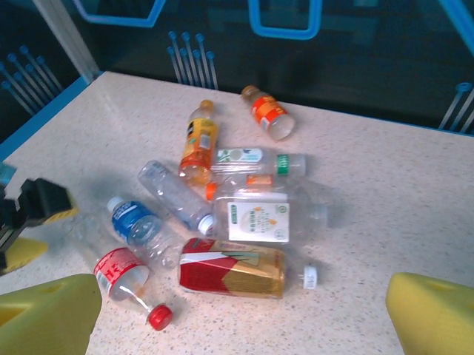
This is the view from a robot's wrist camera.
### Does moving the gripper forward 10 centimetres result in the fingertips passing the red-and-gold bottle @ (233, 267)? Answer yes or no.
no

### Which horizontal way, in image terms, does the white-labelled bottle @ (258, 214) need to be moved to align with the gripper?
left

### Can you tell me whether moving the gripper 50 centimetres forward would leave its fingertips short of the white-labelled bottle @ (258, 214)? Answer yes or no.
no

